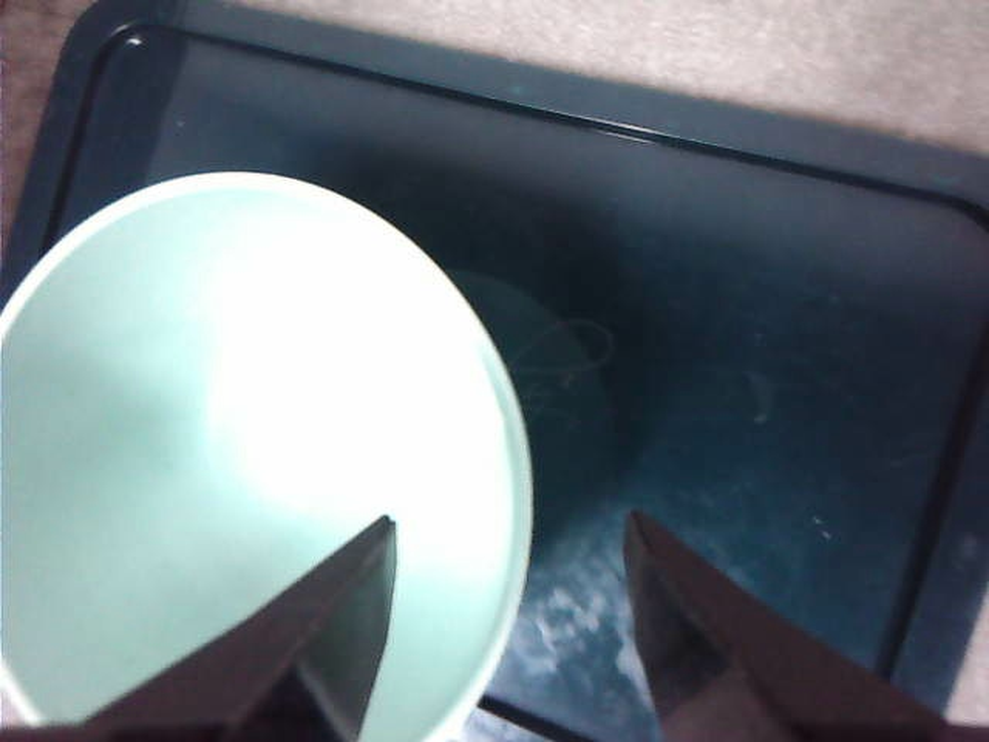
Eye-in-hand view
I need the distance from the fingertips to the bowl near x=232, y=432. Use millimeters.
97 mm

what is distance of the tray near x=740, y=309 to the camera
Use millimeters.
159 mm

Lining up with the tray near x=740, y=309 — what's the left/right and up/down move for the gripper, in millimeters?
right: 52 mm, then up: 27 mm

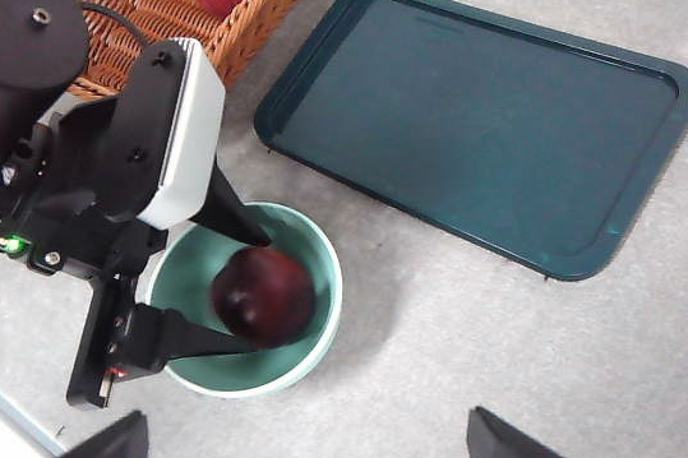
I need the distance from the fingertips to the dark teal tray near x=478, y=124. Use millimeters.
324 mm

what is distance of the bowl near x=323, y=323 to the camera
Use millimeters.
344 mm

